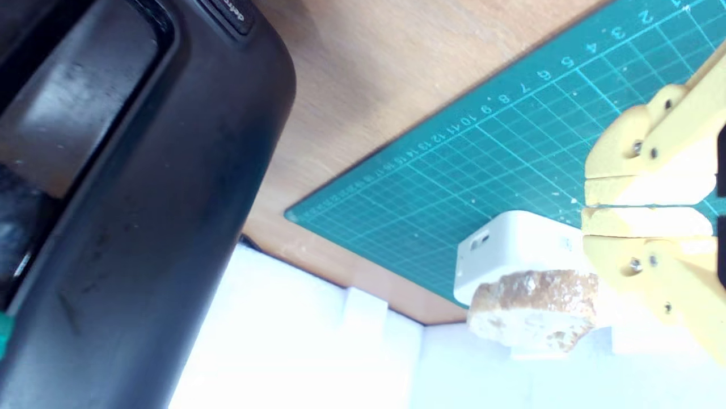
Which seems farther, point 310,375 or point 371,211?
point 310,375

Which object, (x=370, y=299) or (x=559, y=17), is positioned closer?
(x=559, y=17)

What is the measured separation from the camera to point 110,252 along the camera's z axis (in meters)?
0.149

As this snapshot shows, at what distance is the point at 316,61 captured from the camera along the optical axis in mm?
288

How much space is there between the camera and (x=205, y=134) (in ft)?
0.617

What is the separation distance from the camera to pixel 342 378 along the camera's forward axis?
61.0cm

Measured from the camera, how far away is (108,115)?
0.509ft

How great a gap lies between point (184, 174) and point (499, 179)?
25.2 centimetres

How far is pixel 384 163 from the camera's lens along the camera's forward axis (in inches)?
14.20

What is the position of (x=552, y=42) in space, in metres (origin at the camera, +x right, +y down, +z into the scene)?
(0.111, -0.095, 0.235)

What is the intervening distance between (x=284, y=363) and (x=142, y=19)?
48.4cm

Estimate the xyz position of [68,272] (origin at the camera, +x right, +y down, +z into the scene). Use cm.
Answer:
(-9.0, 1.8, 13.7)

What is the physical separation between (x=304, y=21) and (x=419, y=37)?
0.235 ft

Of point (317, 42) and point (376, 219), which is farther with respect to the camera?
point (376, 219)

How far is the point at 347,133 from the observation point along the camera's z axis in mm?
343

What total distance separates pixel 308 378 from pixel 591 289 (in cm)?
40.1

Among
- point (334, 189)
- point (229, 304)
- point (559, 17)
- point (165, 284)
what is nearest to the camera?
point (165, 284)

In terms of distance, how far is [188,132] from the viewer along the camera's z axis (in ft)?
0.593

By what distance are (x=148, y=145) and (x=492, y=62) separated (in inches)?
7.77

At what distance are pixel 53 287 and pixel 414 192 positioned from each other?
299 millimetres

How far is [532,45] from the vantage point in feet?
0.791

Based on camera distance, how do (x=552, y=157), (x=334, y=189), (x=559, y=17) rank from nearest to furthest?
1. (x=559, y=17)
2. (x=552, y=157)
3. (x=334, y=189)

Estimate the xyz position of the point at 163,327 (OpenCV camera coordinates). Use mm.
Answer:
(-72, 43, 164)
